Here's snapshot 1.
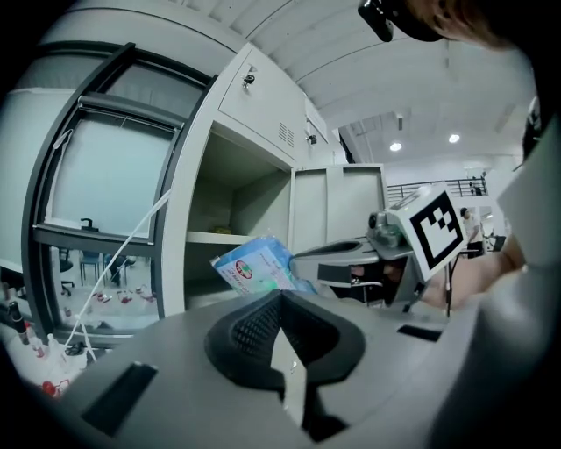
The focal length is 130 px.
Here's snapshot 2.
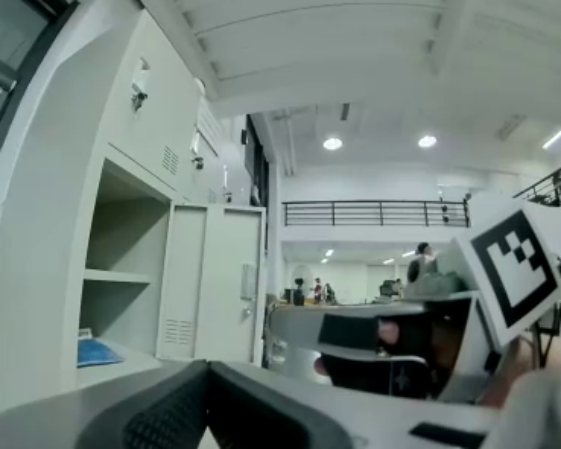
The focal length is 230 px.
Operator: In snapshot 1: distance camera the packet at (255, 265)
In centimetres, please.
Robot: 16.9 cm from the camera.
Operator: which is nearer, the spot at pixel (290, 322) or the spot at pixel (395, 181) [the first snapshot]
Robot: The spot at pixel (290, 322) is nearer the lens.
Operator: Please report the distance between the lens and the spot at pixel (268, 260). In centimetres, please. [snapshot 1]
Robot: 16.3 cm, roughly.
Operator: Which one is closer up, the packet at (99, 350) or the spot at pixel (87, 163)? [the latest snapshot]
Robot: I'd say the spot at pixel (87, 163).
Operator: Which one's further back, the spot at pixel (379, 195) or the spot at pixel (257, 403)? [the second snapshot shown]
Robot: It would be the spot at pixel (379, 195).
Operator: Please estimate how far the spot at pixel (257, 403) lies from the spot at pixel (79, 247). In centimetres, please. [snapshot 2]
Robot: I'd say 37.2 cm.
